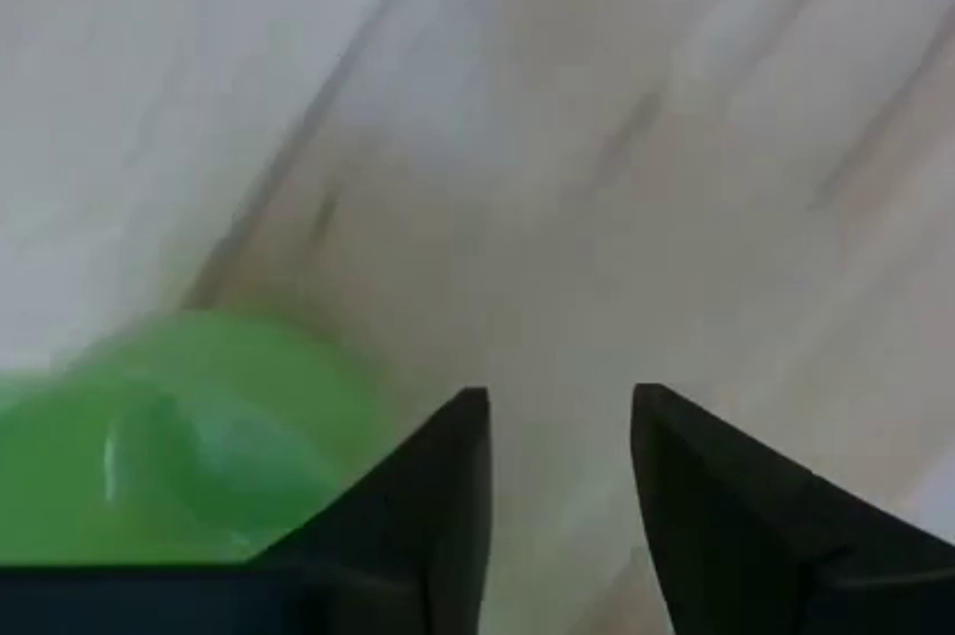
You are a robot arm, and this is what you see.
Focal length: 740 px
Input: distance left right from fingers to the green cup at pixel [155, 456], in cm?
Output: Left: 6.7 cm
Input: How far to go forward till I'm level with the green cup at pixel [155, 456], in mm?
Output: About 10 mm
